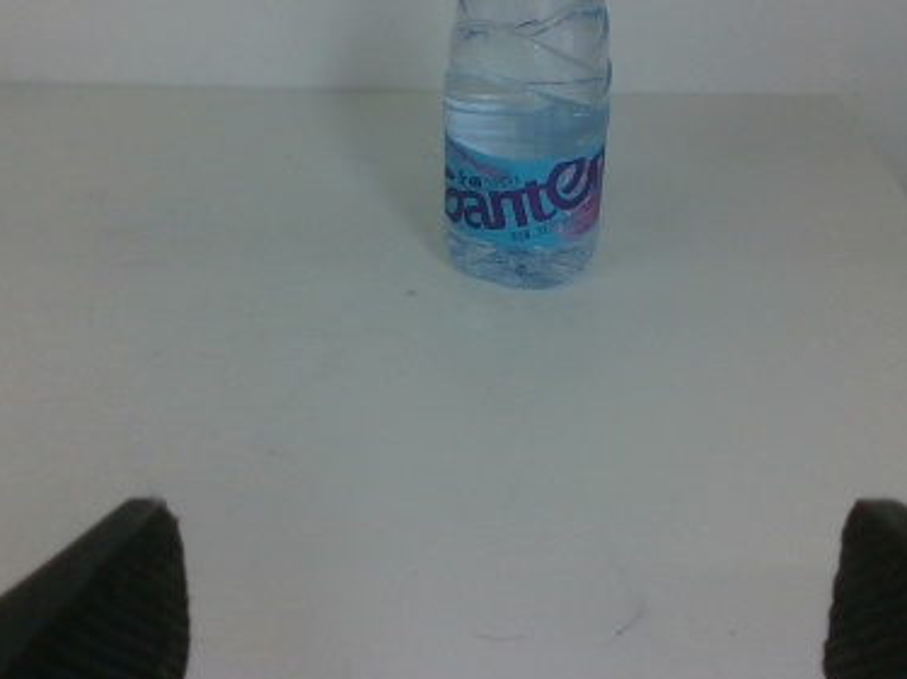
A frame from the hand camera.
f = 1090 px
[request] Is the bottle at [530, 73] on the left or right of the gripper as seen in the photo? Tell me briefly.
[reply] From what I can see, right.
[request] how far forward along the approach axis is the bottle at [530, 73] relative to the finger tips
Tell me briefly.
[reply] 30.9 centimetres or so.
